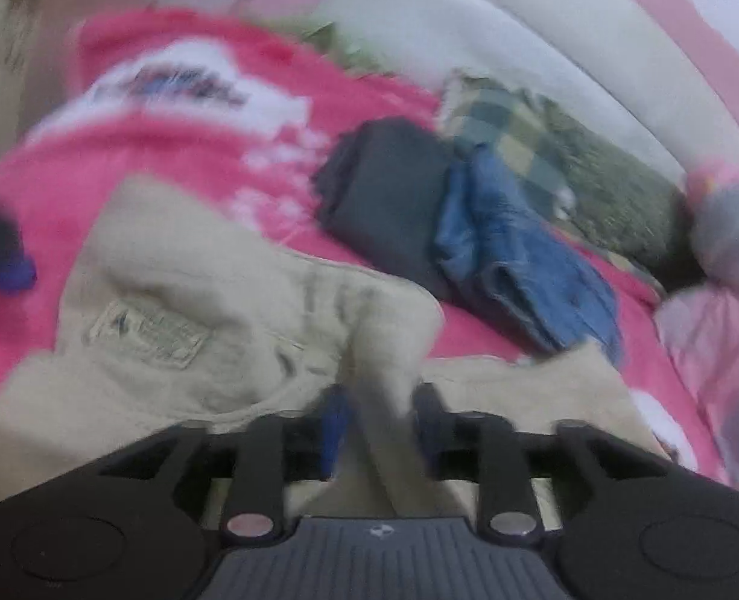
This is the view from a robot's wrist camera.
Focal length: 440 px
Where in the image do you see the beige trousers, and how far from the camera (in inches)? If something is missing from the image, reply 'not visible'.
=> (193, 296), 5.1 inches
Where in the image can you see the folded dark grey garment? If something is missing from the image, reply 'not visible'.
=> (386, 193)
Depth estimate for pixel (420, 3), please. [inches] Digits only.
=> 23.0
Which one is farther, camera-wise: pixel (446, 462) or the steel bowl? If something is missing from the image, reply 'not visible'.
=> not visible
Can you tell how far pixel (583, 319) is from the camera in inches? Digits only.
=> 12.2
